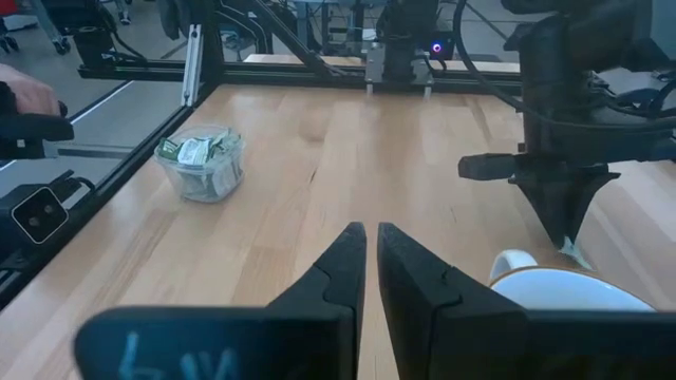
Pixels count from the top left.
Input: Under 20 millimetres from the camera, the surface at (311, 301)?
Output: No
Input: Checking: how far is the surface at (449, 107) from my camera right now?
Output: 599 millimetres
Input: Hey, which is nearer the camera, the surface at (153, 107) or the surface at (219, 138)?
Output: The surface at (219, 138)
Input: Give the depth of the surface at (127, 100) relative to the camera.
Output: 2530 millimetres
Input: Work out how far the surface at (225, 112) is from the camera's viewpoint.
Output: 581 millimetres
Input: What distance is there between the surface at (449, 107) and the surface at (225, 112)?
Output: 387 millimetres
